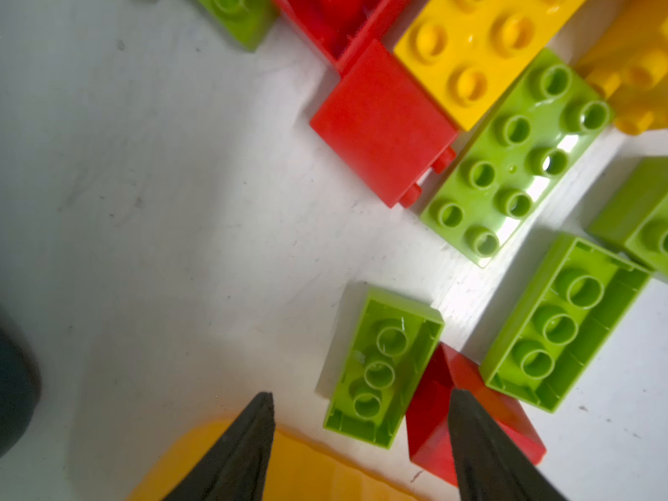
In the wrist camera image, does the lime green lego at [549, 117] need to be moved right or left to be at the green brick at [398, 331]? Answer: left
In the photo, compared with the lime green lego at [549, 117], is the green brick at [398, 331] down or up? Answer: down
If the gripper travels 1.5 inches the way it's pointing, do its fingertips pass the point level with the green brick at [398, 331]? (yes/no) Answer: yes
